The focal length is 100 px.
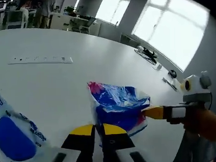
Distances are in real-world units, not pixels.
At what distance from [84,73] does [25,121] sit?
0.28 m

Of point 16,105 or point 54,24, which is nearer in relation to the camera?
point 16,105

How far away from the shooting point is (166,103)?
0.50m

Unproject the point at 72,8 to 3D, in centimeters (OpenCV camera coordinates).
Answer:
(-118.8, -258.6, 254.3)

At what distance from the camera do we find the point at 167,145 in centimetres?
25.3

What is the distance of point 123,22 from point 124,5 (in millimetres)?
757

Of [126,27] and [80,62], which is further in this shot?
[126,27]

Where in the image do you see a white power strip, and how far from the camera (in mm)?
(40, 58), 323 mm

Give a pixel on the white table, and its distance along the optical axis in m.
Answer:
(58, 82), 0.281 m

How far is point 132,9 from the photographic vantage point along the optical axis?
2368 mm

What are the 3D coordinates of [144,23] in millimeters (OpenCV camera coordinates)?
(1050, -1585, 2227)

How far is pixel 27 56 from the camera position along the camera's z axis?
294mm

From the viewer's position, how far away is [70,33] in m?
0.74

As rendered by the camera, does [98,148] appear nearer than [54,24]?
Yes

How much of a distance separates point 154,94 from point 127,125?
414 millimetres

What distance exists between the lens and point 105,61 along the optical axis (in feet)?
1.83

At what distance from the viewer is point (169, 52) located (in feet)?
6.04

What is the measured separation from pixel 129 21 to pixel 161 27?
1.06m

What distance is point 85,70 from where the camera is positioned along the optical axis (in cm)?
39.6
